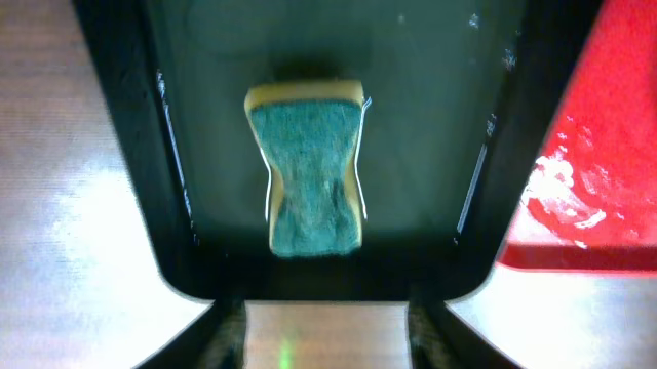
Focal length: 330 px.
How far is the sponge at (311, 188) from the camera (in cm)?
17.6
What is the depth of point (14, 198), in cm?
20.6
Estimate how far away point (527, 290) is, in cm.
25.6
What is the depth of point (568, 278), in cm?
25.0
